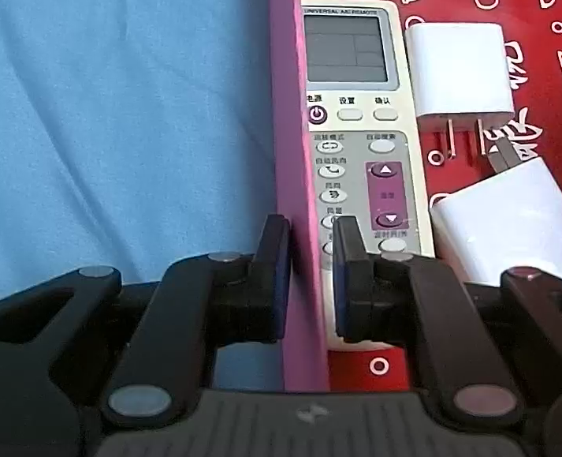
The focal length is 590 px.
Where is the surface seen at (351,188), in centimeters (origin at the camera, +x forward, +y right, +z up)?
(20.3, 2.4, 1.4)

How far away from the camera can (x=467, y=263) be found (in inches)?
7.53

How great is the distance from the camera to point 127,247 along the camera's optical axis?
8.49 inches

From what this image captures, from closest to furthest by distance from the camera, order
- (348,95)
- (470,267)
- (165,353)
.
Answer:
(165,353), (470,267), (348,95)

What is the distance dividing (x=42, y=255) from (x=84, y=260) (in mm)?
17

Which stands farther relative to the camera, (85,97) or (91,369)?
(85,97)

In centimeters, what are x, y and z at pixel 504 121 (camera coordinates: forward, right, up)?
(21.8, 8.8, 4.0)

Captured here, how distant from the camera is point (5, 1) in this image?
9.40 inches

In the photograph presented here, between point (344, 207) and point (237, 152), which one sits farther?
point (237, 152)

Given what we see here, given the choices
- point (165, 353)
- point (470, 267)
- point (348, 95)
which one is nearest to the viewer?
point (165, 353)

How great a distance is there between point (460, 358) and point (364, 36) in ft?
0.593

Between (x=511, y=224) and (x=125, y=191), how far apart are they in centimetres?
14.3

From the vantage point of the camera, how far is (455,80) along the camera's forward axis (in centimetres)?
21.7

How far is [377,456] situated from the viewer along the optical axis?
0.057 metres

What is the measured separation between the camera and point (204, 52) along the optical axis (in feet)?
0.796

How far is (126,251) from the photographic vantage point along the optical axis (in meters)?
0.215

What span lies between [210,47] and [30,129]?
0.278 feet

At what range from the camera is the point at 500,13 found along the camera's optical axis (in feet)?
0.793

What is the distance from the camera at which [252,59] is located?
0.800ft

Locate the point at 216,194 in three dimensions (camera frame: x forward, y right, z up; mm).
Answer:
(225, -25, 13)

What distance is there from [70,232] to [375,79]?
0.428 feet

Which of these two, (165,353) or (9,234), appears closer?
(165,353)

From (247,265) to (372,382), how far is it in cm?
9.9
